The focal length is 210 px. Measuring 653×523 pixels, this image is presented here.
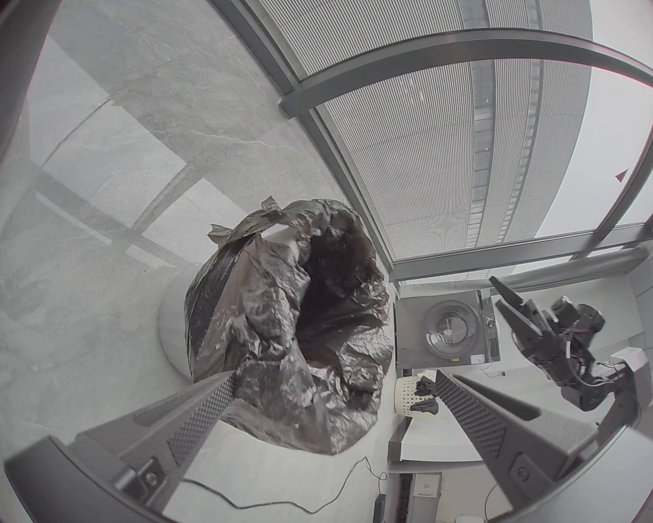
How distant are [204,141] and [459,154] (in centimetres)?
89.1

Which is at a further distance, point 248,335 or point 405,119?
point 405,119

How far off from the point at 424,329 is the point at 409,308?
7.94 inches

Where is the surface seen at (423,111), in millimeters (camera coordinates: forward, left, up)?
(592, -332, 524)

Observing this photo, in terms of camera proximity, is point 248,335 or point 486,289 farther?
point 486,289

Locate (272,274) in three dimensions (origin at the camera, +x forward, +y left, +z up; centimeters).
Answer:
(10.3, 2.7, -0.7)

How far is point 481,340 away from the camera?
117.6 cm

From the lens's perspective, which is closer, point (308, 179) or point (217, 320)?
point (217, 320)

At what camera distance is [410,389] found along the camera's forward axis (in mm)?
1219

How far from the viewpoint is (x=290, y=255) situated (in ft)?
0.356

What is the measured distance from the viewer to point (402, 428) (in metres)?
1.244

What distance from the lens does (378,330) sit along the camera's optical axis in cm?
25.2

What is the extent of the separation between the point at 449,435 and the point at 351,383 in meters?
1.559

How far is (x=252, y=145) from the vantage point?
1.359 feet

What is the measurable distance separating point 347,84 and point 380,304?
588 millimetres

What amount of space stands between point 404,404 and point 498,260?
122.5 cm

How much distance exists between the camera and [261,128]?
17.59 inches

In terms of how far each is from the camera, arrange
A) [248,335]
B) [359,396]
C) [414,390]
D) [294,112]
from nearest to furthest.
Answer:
[248,335]
[359,396]
[294,112]
[414,390]

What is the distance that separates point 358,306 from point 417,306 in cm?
142.9

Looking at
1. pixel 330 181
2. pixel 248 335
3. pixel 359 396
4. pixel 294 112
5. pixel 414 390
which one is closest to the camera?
pixel 248 335

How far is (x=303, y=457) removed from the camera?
35.9 cm

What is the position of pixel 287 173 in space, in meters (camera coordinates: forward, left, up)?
(0.521, 0.103, 0.229)

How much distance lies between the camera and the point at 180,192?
26.4cm
